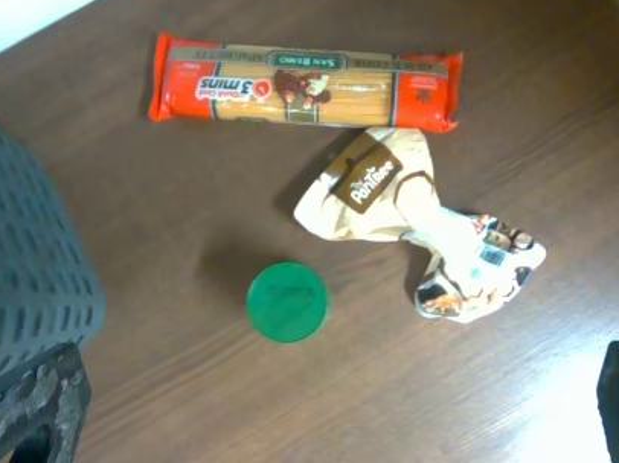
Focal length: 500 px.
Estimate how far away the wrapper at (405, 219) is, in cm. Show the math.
Physical span ~ 20.8 cm
Edge pixels: (338, 157), (499, 306)
Span in pixels = sqrt((499 - 338)**2 + (306 - 157)**2) = 219 px
Distance from the camera = focal length * physical span / span in pixels = 500 * 20.8 / 219 = 47.5 cm
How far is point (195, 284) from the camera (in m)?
0.49
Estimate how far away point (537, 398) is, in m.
0.47
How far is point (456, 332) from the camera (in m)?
0.48
